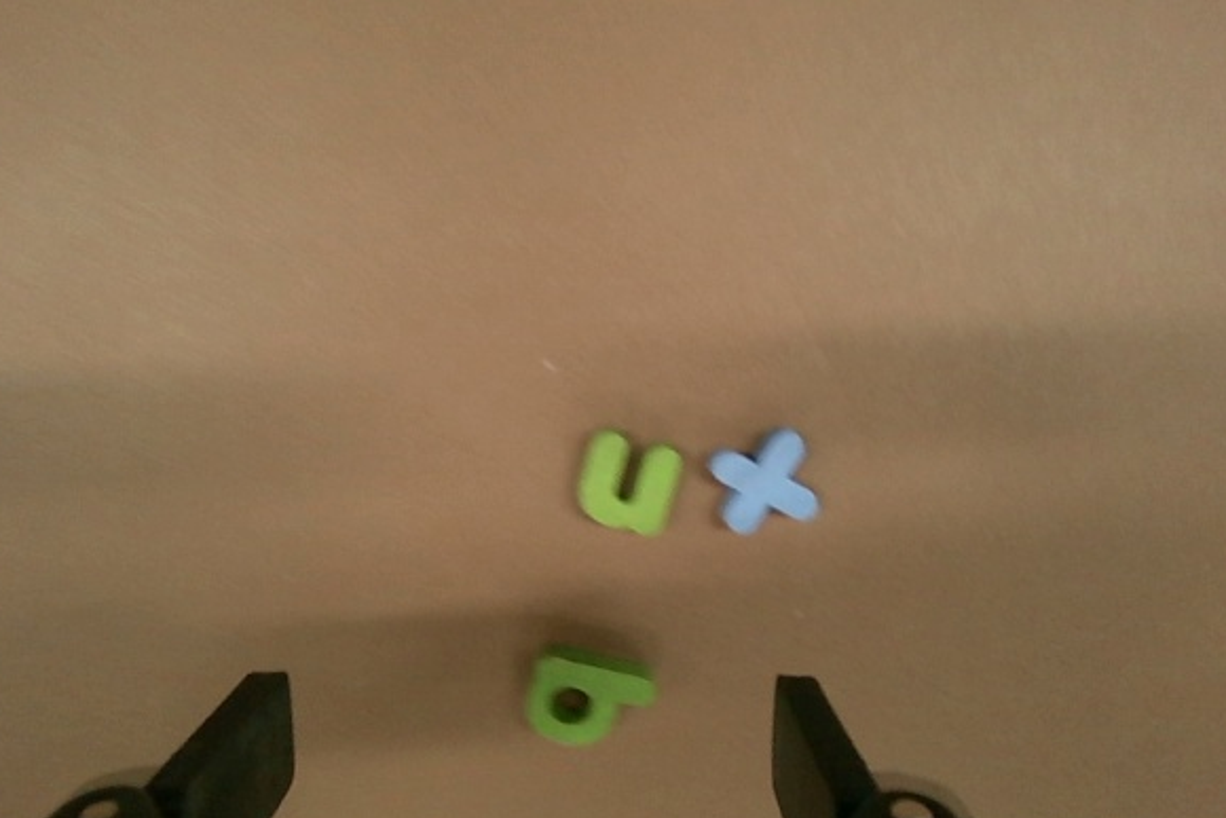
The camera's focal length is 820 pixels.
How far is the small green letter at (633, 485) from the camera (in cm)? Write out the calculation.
Physical size ≈ 2.4 cm
Edge pixels: (583, 471), (672, 496)
Size in pixels = √((672 - 583)² + (496 - 471)²) = 92 px
Distance from the camera = focal length · physical size / size in pixels = 820 · 2.4 / 92 = 21.4 cm
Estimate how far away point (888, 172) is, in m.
0.211
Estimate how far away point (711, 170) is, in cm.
21.0
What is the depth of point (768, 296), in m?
0.214
